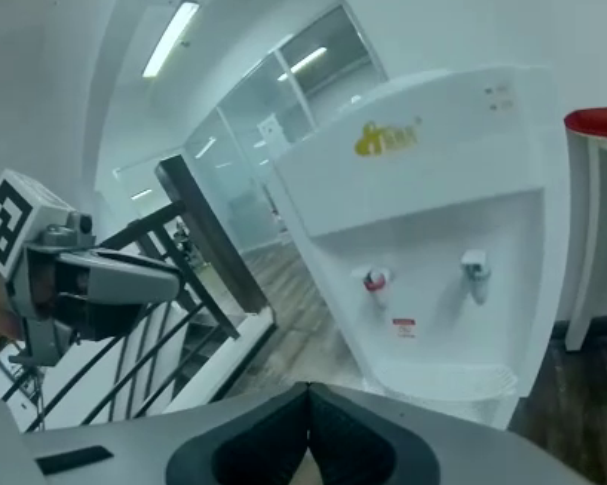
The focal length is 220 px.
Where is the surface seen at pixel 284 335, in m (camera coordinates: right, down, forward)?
(-0.123, 0.580, 1.317)

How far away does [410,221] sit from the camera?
21.8 centimetres

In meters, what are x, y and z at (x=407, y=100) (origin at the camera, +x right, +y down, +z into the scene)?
(0.078, -0.112, 0.153)

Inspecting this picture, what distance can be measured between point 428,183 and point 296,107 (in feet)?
9.567

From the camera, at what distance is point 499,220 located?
16.5 centimetres

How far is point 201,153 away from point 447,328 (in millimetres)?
4151

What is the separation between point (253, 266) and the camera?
3026 mm

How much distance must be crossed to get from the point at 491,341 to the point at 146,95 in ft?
15.058

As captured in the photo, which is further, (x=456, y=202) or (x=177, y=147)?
(x=177, y=147)

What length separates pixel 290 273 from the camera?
2.177 metres

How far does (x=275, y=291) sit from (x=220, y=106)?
2829 mm

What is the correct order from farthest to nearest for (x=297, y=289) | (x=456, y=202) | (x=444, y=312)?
(x=297, y=289) > (x=444, y=312) > (x=456, y=202)

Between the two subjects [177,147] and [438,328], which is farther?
[177,147]

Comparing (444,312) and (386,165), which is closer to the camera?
(386,165)

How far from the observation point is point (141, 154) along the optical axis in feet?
10.282

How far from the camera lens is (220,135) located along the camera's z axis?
10.650 feet

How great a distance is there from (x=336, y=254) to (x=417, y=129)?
16.7cm

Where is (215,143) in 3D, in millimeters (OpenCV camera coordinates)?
(-1357, -1577, 3339)

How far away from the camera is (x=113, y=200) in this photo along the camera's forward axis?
2856mm

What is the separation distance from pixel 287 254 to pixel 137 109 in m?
3.389

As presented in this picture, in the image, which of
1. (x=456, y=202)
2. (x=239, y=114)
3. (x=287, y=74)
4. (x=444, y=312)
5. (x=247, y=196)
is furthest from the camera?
(x=247, y=196)

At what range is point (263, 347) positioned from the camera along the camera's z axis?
4.247 feet

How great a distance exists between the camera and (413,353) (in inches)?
12.45
